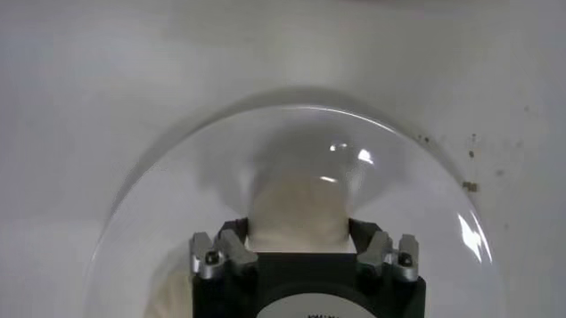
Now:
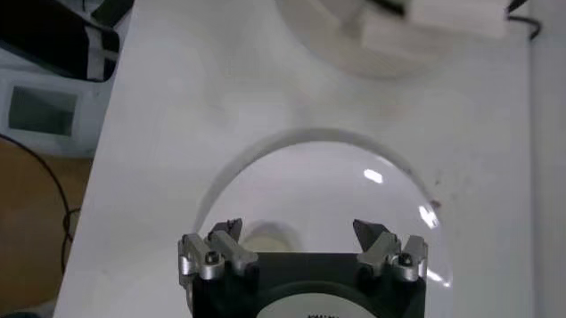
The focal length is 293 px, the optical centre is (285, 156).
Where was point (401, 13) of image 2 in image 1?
out of view
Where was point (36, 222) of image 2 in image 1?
hidden
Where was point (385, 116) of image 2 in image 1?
[385, 59]
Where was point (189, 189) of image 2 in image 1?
[89, 197]
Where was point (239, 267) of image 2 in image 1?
on the gripper
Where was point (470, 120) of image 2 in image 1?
[518, 54]
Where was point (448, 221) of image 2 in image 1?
[490, 209]
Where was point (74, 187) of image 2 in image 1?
hidden
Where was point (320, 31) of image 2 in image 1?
out of view
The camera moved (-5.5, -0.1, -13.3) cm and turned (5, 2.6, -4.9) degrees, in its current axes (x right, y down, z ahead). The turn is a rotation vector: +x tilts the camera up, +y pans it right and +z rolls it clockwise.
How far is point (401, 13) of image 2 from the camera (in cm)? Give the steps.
In image 1: out of view, so can't triangulate
Estimated depth ~ 25.1 cm
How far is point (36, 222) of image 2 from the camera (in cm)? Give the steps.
In image 1: hidden, so can't triangulate
Estimated depth ~ 99.5 cm
